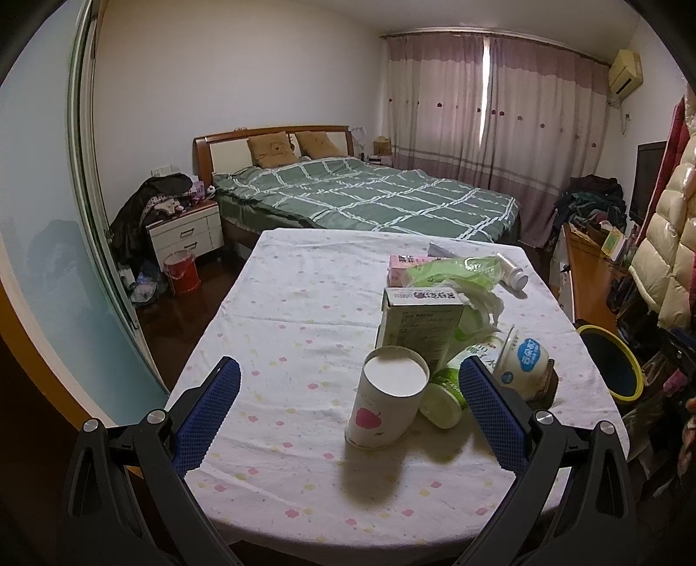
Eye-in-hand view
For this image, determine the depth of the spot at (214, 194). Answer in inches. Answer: Roughly 73.7 in.
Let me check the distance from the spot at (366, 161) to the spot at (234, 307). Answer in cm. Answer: Estimated: 346.7 cm.
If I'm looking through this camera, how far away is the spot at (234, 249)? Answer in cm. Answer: 191.9 cm.
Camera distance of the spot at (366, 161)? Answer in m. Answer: 3.360 m or so.
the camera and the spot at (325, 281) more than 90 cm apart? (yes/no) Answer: no
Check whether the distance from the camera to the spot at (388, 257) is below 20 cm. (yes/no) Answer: no
